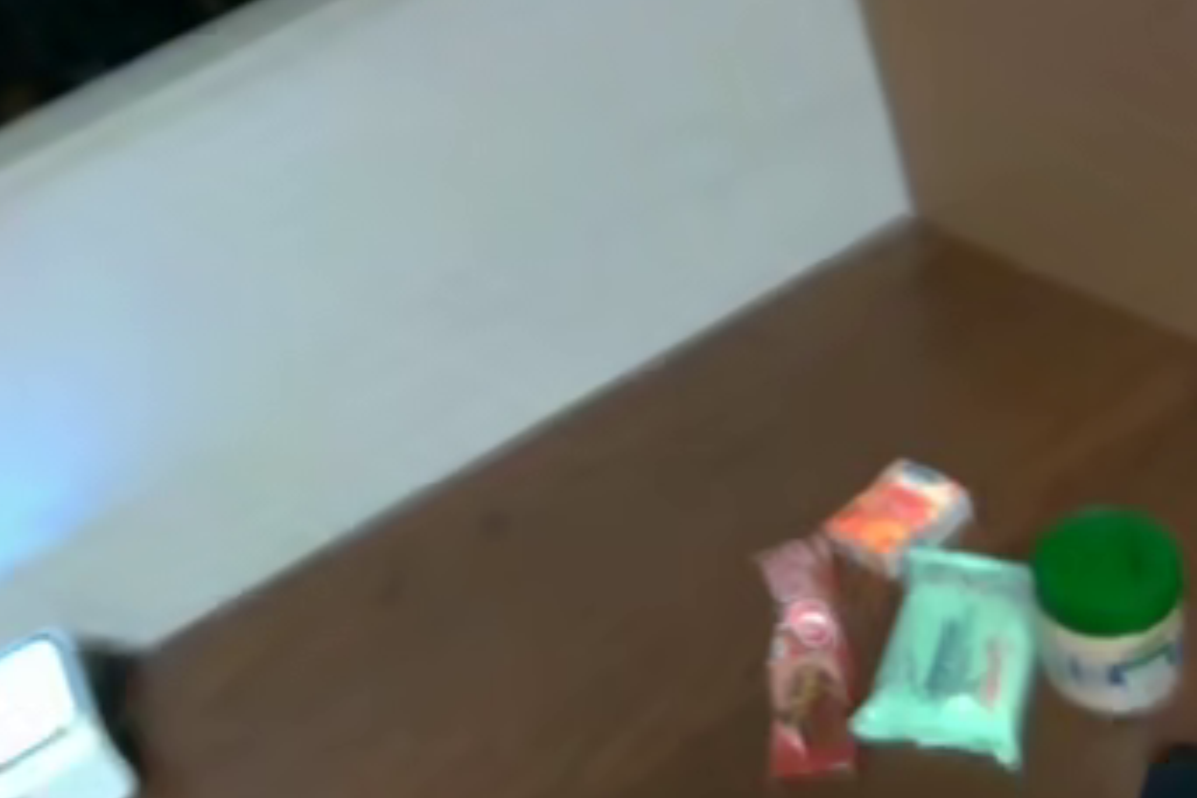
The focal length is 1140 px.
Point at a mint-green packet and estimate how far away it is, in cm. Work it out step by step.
Location: (953, 684)
Opposite edges: (891, 642), (1029, 668)
Apparent size = sqrt((1029 - 891)^2 + (668 - 642)^2) = 140 px
True size ≈ 7.0 cm
Depth = focal length * true size / apparent size = 1140 * 7.0 / 140 = 57.0 cm
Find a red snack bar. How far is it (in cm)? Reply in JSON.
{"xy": [813, 666], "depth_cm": 63.8}
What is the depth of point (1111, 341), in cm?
77.8
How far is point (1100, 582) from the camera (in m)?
0.543
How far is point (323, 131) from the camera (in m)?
0.765
